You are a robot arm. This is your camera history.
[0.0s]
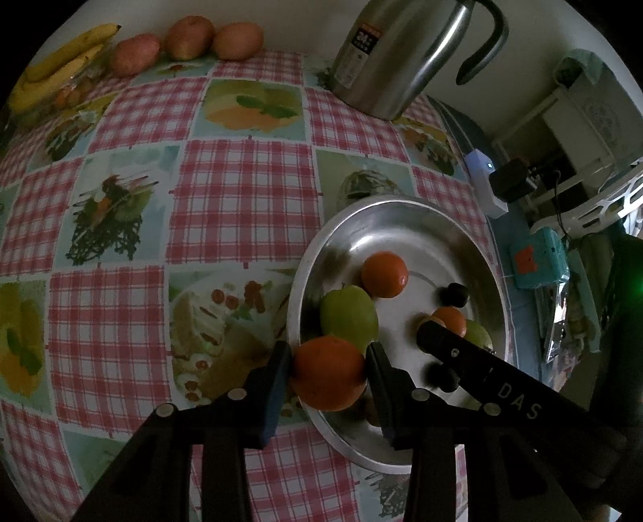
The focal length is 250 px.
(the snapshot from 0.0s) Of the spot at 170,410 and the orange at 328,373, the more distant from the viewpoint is the orange at 328,373.
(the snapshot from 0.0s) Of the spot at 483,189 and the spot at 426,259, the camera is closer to the spot at 426,259.
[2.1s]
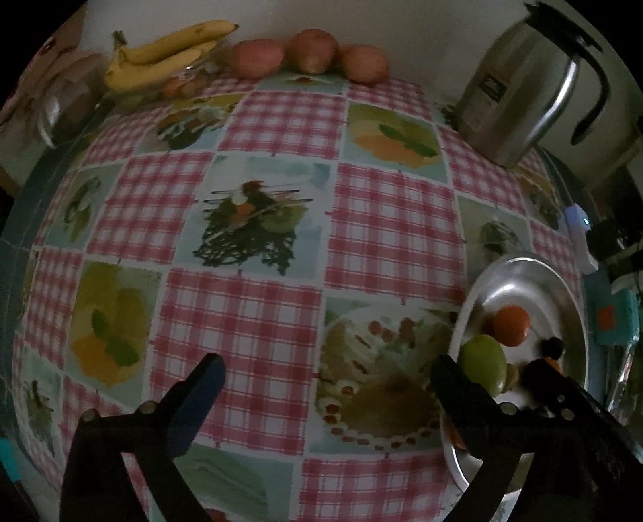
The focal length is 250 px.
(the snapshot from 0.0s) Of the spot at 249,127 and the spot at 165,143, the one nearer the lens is the spot at 165,143.
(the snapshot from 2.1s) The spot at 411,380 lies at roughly 166 millimeters from the camera.
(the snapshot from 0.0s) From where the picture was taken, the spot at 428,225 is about 222 millimeters away.
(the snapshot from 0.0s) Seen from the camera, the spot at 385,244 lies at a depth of 216 millimeters.
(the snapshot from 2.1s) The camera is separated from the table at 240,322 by 166 millimeters.
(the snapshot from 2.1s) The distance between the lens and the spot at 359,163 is 217 millimeters.
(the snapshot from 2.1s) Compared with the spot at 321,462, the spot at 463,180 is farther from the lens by 87 millimeters.
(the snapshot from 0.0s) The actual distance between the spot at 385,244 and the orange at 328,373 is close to 144 millimeters.
